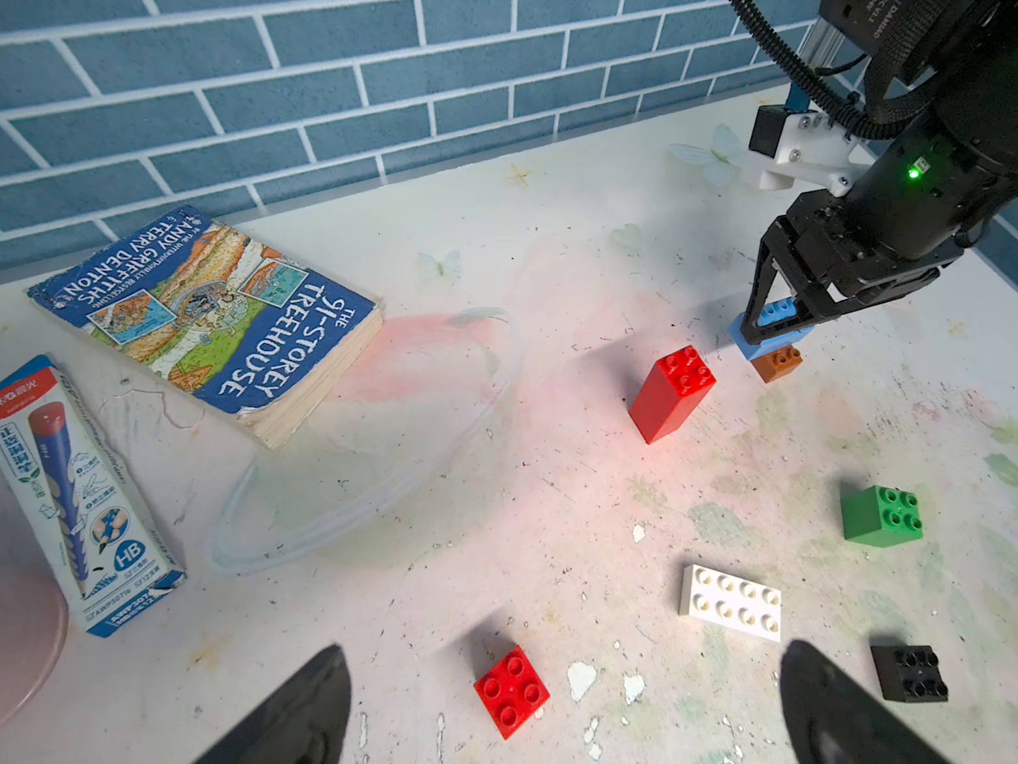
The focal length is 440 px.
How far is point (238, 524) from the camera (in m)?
0.299
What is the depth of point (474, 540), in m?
0.313
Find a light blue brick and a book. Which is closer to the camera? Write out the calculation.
Light blue brick: pixel (271, 101), depth ≈ 37.7 cm
Book: pixel (237, 324), depth ≈ 32.9 cm
Compare the depths: 32.9 < 37.7
Answer: book
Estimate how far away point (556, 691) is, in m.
0.280
